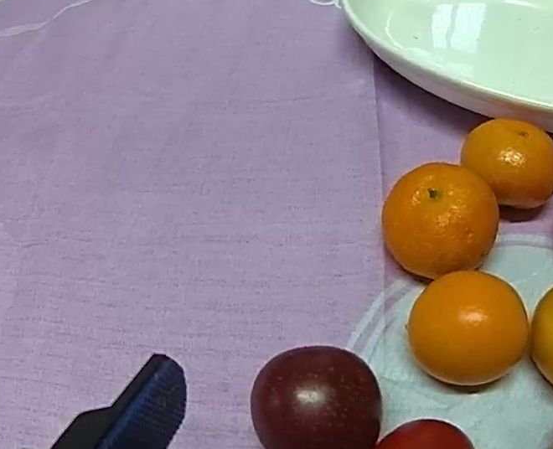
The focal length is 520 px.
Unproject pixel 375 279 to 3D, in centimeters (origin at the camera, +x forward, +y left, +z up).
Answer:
(19.3, -3.7, -2.1)

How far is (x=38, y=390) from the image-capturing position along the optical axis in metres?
0.178

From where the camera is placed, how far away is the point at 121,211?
0.233 metres

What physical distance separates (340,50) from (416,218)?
16.1 centimetres

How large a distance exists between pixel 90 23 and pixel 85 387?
0.993 ft

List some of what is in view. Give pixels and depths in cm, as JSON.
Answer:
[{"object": "dark red plum", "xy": [314, 410], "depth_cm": 13.0}]

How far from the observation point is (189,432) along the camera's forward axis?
16.3cm

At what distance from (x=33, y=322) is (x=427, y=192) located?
168mm

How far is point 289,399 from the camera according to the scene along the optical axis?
0.132 metres

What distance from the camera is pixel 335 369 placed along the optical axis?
0.135 metres

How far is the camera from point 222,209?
0.227 meters

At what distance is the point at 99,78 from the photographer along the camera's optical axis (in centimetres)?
31.3

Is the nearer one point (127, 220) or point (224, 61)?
point (127, 220)

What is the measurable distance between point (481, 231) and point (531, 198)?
0.035 m

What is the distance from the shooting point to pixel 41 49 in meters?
0.351

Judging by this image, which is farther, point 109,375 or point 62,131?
point 62,131

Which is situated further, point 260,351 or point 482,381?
point 260,351

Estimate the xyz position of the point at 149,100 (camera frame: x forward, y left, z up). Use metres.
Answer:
(0.289, 0.076, 0.070)
